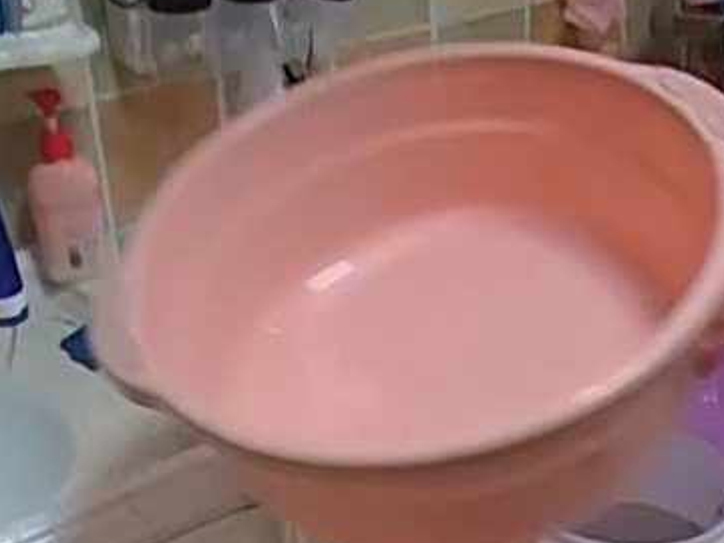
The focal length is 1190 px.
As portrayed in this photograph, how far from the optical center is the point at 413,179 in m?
0.802

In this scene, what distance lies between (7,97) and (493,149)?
0.547 m

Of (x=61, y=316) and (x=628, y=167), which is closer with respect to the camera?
(x=628, y=167)

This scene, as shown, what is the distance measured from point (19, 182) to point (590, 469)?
2.503 ft

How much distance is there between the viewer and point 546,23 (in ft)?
5.449

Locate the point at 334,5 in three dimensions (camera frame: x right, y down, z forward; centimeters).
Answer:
(-2.8, -26.9, 120.6)

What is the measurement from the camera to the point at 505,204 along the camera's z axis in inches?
31.39

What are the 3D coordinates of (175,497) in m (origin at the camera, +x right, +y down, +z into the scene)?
(-0.135, 0.164, 0.853)

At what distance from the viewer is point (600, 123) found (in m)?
0.712

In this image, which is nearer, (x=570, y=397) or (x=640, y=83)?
(x=640, y=83)

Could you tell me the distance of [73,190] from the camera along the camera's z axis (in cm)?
116.3

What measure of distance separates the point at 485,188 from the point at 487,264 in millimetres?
53

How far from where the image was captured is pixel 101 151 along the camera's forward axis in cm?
131.3

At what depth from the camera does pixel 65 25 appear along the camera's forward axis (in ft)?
3.397

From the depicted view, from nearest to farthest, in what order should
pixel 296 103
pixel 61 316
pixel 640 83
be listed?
pixel 640 83 < pixel 296 103 < pixel 61 316

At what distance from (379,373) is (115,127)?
24.06 inches

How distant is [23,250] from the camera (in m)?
1.179

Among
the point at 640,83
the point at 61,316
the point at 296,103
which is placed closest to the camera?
the point at 640,83

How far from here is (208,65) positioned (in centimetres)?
114.9

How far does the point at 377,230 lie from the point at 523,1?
876 millimetres

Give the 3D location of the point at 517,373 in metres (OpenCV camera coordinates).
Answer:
(0.103, 0.067, 0.786)

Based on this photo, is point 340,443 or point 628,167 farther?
point 340,443

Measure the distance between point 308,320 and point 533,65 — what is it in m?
0.218
